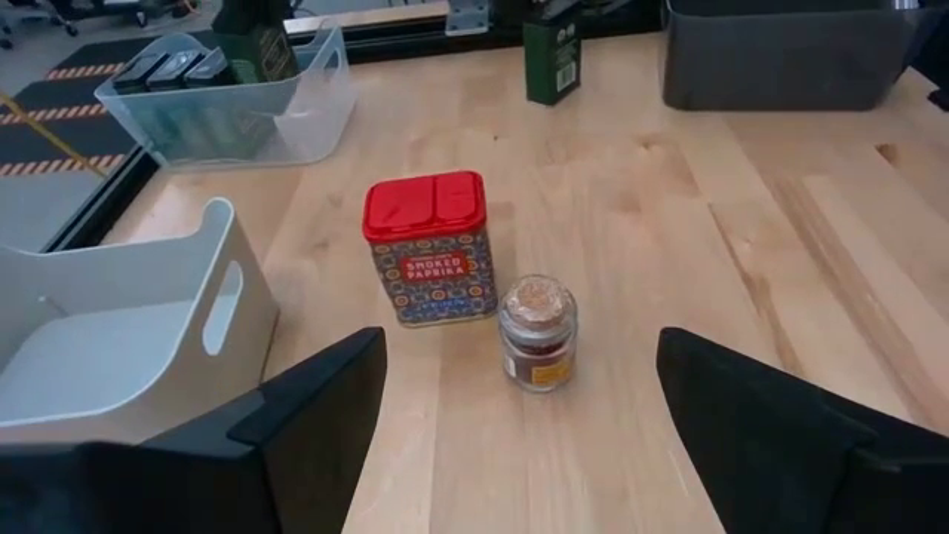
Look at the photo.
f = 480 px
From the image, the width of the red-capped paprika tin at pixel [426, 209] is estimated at 6.3 centimeters.
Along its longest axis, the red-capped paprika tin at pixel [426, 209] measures 8.9 centimeters.
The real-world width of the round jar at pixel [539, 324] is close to 3.7 centimeters.
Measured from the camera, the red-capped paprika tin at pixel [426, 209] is 25.1 centimeters away.
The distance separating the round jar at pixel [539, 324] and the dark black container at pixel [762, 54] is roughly 32.2 centimeters.
